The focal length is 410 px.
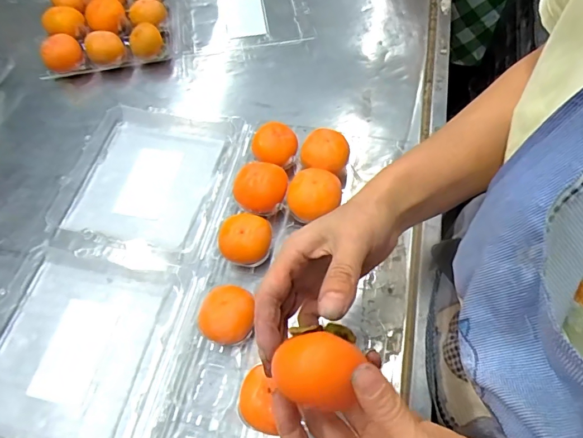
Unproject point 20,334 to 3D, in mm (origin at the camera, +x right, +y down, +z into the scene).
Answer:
(-286, 121, 432)

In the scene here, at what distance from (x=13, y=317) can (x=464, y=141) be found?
18.96 inches

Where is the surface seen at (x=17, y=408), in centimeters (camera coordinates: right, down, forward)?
(-26.3, 18.2, 39.3)

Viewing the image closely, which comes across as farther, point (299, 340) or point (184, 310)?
point (184, 310)

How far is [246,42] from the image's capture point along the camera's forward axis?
605mm

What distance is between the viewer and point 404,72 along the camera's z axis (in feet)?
1.92

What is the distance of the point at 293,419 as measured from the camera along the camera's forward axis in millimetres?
235

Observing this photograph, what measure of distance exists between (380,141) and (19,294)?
453mm

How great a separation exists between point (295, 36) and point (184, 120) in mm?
212

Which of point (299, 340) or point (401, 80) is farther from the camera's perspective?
point (401, 80)

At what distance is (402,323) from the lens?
16.29 inches

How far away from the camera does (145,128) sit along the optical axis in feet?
1.79

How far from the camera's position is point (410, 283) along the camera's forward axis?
16.92 inches

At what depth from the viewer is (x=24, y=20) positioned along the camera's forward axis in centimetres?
72.3

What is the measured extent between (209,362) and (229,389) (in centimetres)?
3.4

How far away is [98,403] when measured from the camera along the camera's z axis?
396 mm

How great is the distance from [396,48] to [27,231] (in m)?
0.55

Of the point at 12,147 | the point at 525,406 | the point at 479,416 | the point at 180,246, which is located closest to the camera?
the point at 525,406

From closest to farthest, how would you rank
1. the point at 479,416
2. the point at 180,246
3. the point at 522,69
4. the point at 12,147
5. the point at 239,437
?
the point at 479,416 → the point at 522,69 → the point at 239,437 → the point at 180,246 → the point at 12,147

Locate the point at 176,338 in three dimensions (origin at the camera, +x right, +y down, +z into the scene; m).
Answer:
(-0.117, 0.122, 0.418)

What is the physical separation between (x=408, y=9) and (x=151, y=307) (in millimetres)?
570

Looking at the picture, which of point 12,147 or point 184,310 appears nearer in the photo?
point 184,310

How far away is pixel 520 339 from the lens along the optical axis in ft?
0.79
